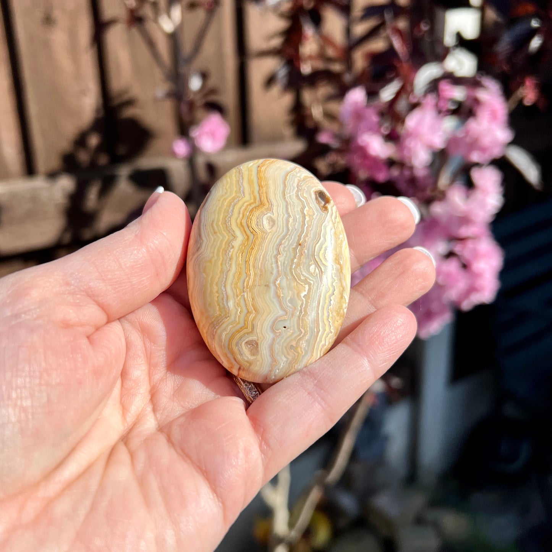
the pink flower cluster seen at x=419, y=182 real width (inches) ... 4
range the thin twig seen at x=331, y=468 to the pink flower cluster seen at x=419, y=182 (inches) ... 10
